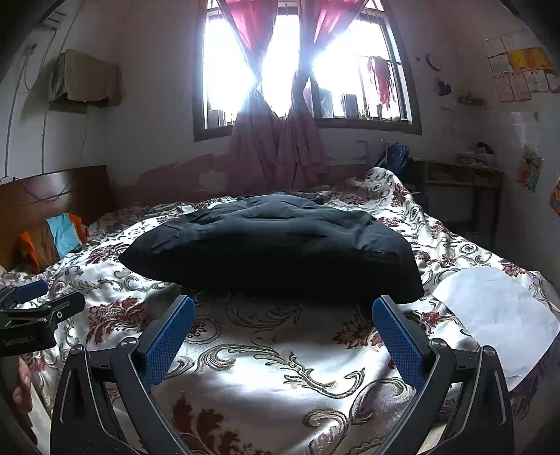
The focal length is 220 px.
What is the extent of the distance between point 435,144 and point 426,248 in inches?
54.77

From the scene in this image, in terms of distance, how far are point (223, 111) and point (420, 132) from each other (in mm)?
1557

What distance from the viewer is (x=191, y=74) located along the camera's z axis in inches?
48.25

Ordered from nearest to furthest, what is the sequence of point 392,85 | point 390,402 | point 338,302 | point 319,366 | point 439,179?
point 390,402 → point 319,366 → point 338,302 → point 439,179 → point 392,85

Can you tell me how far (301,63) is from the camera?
3.910 ft

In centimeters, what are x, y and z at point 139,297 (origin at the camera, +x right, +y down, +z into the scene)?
(-31.2, 13.5, 38.6)

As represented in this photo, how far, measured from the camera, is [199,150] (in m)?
1.424

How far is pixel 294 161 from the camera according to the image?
4.533ft

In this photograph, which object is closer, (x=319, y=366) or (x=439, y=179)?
(x=319, y=366)

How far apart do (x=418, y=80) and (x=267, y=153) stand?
4.843 ft

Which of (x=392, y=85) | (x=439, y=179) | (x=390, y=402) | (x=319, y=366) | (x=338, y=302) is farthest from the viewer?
(x=392, y=85)

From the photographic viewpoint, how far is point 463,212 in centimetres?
135.0

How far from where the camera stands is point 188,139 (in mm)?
1395

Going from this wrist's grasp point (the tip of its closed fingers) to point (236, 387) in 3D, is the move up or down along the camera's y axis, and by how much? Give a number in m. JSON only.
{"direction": "down", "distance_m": 0.108}

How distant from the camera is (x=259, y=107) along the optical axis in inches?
51.20

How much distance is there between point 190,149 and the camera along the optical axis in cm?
142.1

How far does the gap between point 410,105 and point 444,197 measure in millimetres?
781

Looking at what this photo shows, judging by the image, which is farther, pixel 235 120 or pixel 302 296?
pixel 235 120

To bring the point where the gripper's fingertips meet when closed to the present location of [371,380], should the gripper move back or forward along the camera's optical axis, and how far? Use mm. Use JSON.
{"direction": "forward", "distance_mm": 26}

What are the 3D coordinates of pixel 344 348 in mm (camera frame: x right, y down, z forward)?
(76, 137, 232)

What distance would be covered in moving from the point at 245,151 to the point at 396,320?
1.475m

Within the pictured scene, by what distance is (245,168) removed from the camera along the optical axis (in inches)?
56.02

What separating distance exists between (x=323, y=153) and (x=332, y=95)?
1.666 feet

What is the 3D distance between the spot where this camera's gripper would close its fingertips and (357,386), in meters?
0.123

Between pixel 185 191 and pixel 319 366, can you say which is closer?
pixel 319 366

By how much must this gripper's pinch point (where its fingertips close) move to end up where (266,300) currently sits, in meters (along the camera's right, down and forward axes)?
(-0.024, 0.061, 0.189)

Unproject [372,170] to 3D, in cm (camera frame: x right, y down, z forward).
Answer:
(56.5, -41.1, 123.5)
